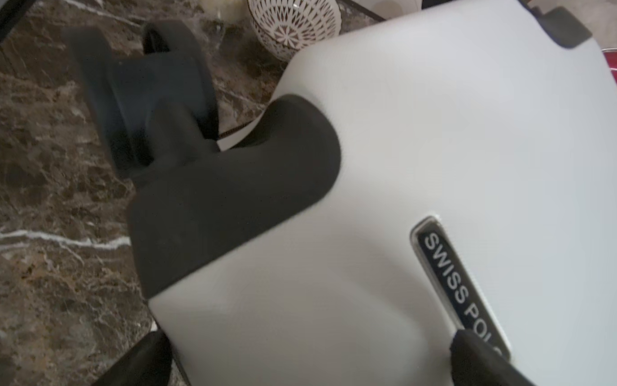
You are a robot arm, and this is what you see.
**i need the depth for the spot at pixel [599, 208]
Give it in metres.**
0.146 m or so.

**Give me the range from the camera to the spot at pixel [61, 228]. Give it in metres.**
That's 0.261 m.

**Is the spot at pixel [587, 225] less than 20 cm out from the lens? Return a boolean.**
true

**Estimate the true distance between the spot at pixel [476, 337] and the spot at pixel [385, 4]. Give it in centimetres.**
Looks like 51.2 cm.

